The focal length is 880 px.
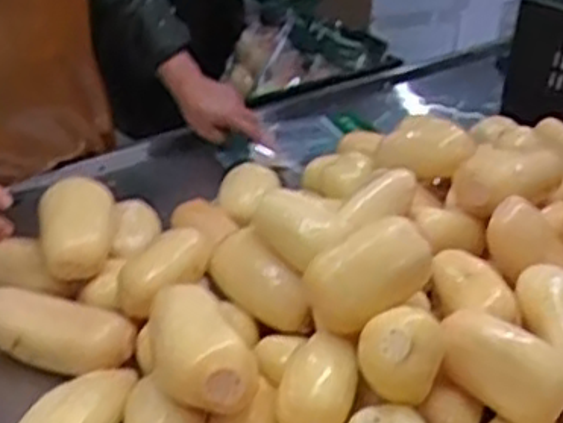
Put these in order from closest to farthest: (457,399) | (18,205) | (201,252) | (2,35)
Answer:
(457,399)
(201,252)
(2,35)
(18,205)

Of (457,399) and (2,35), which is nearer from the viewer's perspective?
(457,399)

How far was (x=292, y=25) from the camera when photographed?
61.11 inches

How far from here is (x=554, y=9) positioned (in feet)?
4.03

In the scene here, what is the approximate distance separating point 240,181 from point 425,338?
450 mm

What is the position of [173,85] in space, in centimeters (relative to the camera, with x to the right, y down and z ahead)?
(-14.7, -17.1, 121.0)

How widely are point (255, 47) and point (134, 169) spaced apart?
62.2cm

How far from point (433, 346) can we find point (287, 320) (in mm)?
195

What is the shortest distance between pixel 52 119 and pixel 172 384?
19.22 inches

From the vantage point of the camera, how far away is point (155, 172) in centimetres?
119.3

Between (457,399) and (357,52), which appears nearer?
(457,399)

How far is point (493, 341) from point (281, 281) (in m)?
0.21

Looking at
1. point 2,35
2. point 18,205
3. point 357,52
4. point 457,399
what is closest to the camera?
point 457,399

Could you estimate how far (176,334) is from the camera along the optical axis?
28.73 inches

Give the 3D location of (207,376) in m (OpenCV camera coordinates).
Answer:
(-0.059, 0.132, 0.704)

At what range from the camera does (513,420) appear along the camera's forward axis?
75.9cm

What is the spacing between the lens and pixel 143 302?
0.85m

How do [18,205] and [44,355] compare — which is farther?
[18,205]

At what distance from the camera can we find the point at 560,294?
80.1 cm

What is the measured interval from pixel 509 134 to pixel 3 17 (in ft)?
2.14

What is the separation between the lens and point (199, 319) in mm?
740

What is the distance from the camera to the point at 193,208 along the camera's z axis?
1035 mm

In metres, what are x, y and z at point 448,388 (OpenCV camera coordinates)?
(0.151, 0.160, 0.792)
